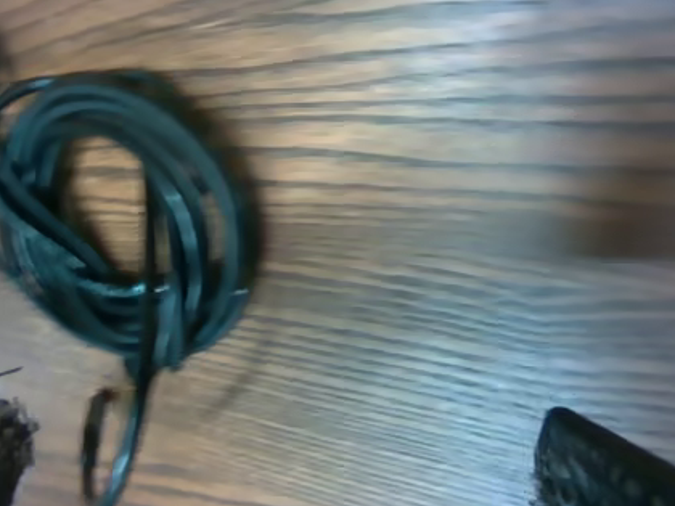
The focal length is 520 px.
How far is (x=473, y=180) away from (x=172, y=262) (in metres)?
0.090

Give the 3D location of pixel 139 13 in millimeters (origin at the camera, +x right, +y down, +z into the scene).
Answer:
(-60, -73, 151)

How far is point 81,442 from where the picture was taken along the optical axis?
0.235 meters

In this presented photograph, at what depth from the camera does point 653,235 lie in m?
0.121

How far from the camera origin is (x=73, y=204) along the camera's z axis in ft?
0.614

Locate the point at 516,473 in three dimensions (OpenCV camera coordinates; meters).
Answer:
(0.050, 0.062, 0.153)

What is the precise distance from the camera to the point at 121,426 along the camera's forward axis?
0.218 metres

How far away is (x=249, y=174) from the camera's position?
155 mm

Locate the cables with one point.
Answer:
[116,314]

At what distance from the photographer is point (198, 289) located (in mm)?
159

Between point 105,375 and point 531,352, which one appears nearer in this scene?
point 531,352

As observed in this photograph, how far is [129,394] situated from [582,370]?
6.57 inches

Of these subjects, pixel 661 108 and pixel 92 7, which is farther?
pixel 92 7

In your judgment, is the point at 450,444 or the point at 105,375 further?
the point at 105,375

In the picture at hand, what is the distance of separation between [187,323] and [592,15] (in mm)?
134

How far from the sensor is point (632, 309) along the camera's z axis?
0.128 metres

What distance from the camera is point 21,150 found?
0.560 feet

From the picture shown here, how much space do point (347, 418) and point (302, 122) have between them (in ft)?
0.309
